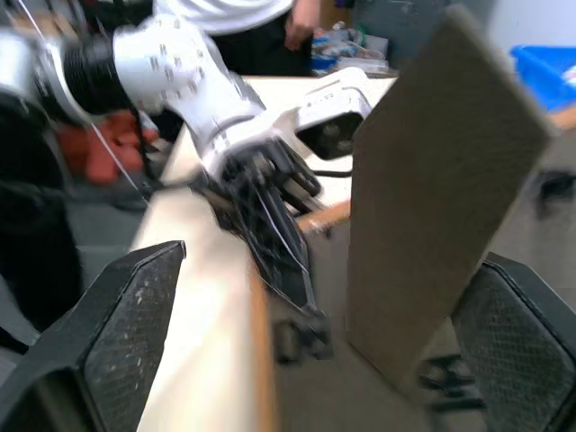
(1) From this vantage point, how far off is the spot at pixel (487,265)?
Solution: 7.8 centimetres
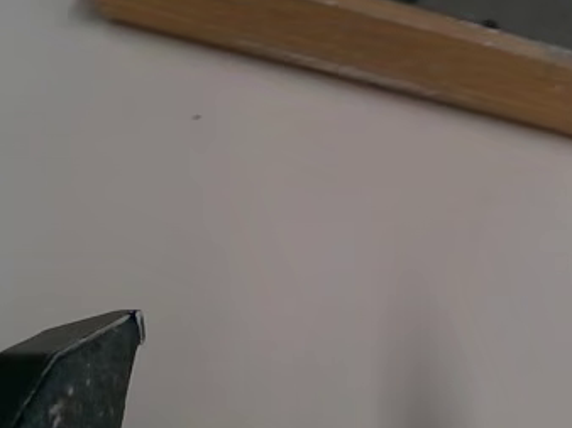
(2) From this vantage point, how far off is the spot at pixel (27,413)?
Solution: 6.5 centimetres
